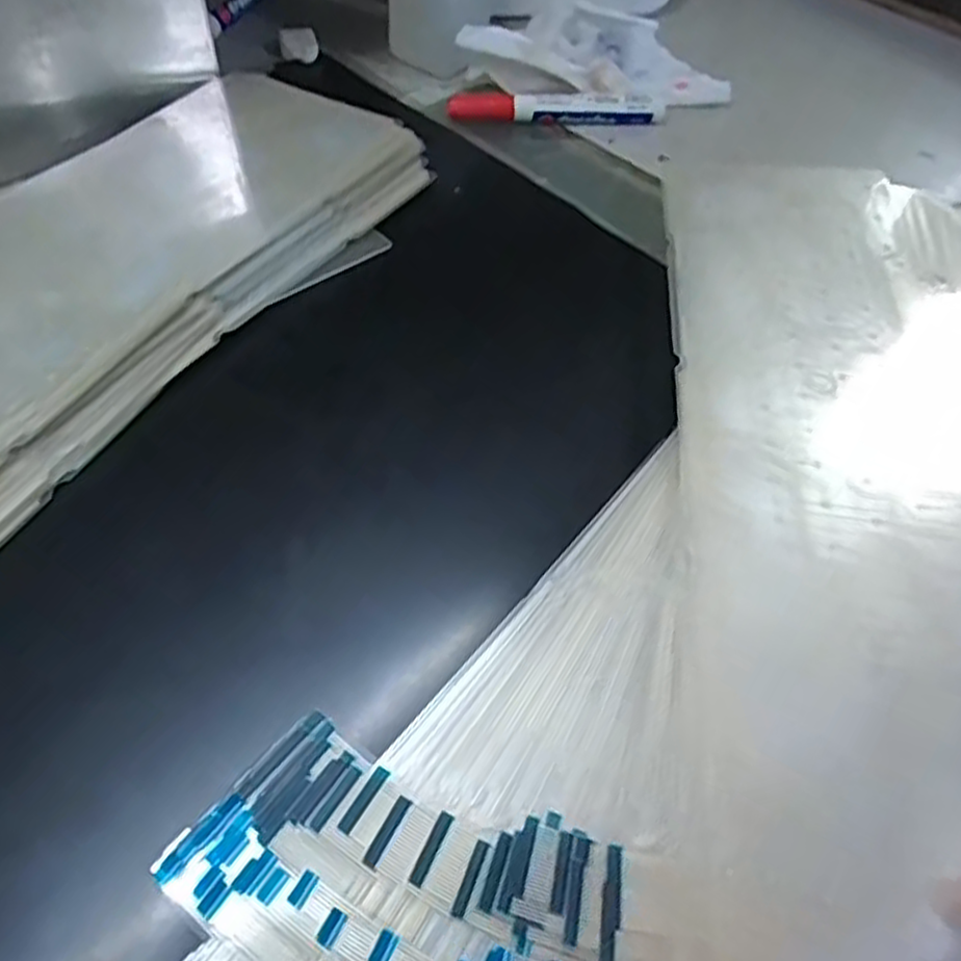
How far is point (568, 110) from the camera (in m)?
0.474
